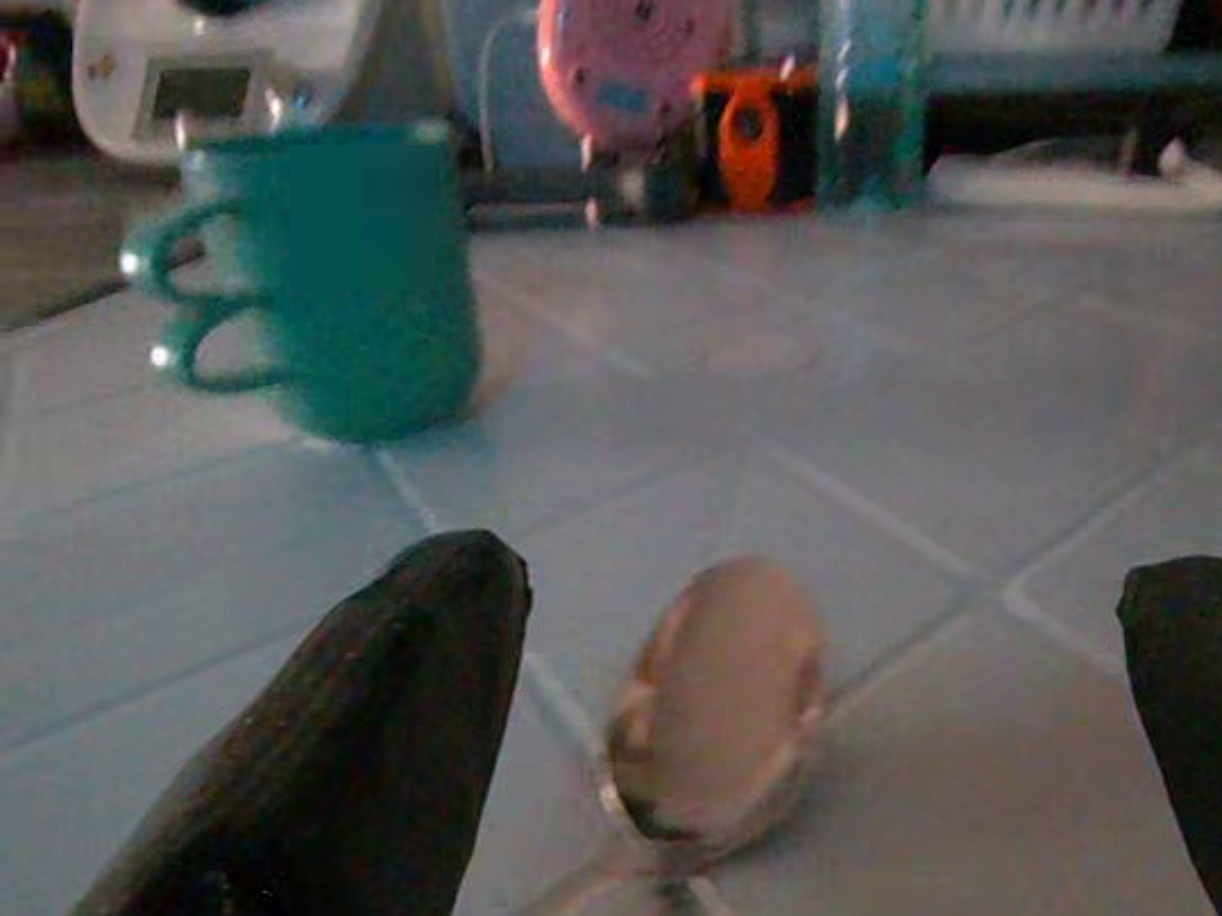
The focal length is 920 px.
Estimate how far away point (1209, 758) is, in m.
0.082
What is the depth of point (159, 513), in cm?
24.3
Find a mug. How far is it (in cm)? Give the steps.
Pixel: (329, 227)
Edge pixels: (177, 306), (466, 267)
Size in the image = √((466 - 177)² + (306 - 267)²) = 292 px
True size ≈ 8.0 cm
Depth = focal length · true size / size in the image = 920 · 8.0 / 292 = 25.2 cm
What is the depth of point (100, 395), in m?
0.314
